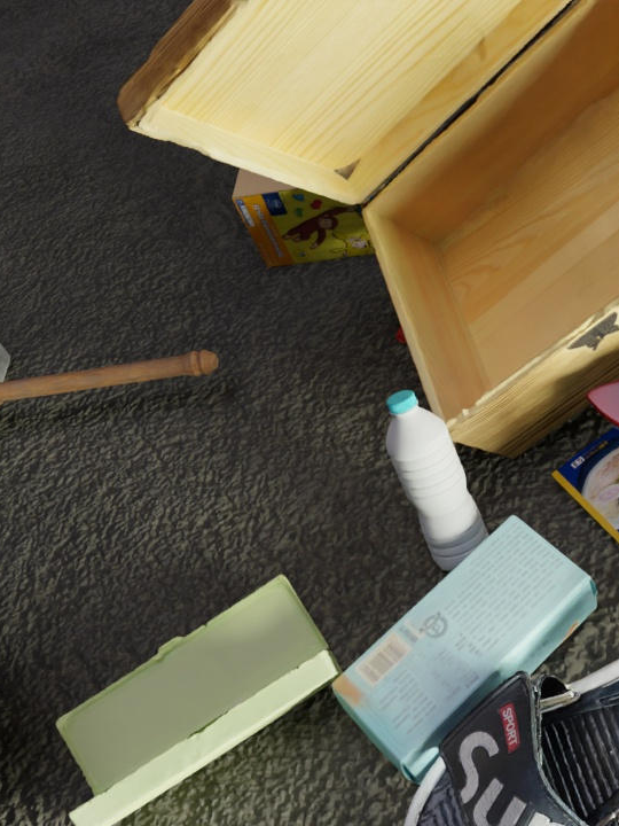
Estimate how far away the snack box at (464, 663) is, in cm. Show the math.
Edges: (369, 740), (565, 555)
True span ≈ 17.9 cm
Span in pixels = sqrt((565 - 369)^2 + (740 - 555)^2) = 270 px
Focal length ≈ 1050 px
Depth = focal length * true span / span in pixels = 1050 * 17.9 / 270 = 69.6 cm
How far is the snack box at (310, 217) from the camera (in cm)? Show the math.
Edges: (235, 207), (373, 250)
True span ≈ 13.3 cm
Span in pixels = sqrt((373 - 235)^2 + (250 - 207)^2) = 145 px
Depth = focal length * true span / span in pixels = 1050 * 13.3 / 145 = 96.3 cm
